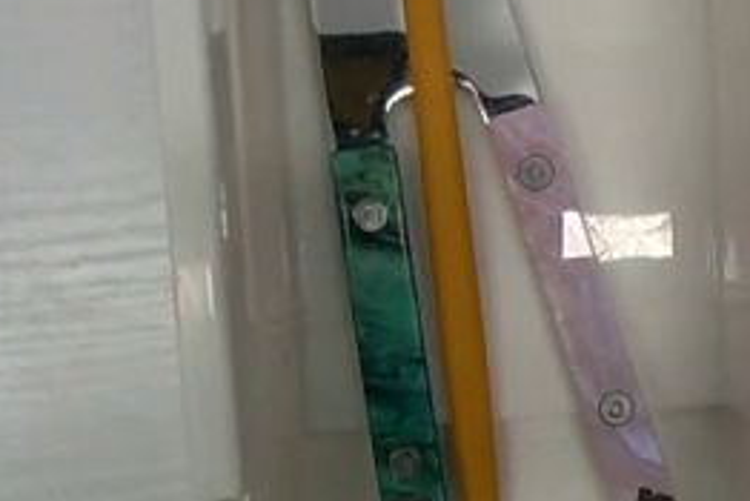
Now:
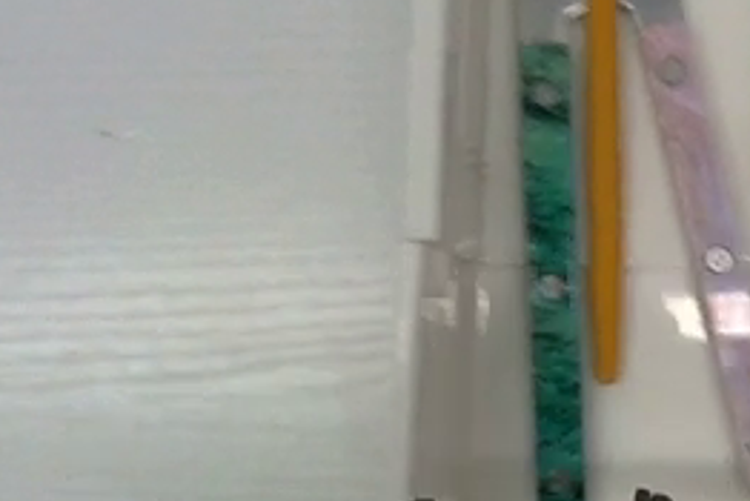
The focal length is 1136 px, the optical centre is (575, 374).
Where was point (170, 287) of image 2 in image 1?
out of view
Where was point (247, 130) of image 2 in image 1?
out of view
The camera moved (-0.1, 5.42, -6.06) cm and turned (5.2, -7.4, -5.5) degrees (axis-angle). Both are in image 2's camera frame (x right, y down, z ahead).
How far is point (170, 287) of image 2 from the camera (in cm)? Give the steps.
In image 1: out of view, so can't triangulate
Depth ≈ 28.4 cm
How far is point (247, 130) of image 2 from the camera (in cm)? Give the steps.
In image 1: out of view, so can't triangulate
Depth ≈ 28.3 cm
